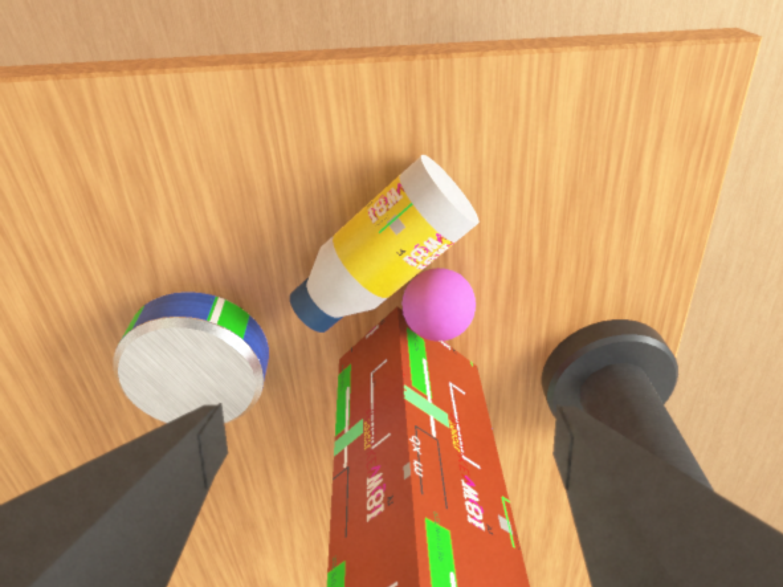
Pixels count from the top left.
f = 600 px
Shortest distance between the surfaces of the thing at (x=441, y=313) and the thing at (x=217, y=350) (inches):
4
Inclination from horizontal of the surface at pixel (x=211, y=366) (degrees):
0
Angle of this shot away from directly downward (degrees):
33
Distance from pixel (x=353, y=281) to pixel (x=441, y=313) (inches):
2
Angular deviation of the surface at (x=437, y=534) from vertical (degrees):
0
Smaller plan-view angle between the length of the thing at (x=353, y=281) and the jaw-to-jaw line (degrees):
42
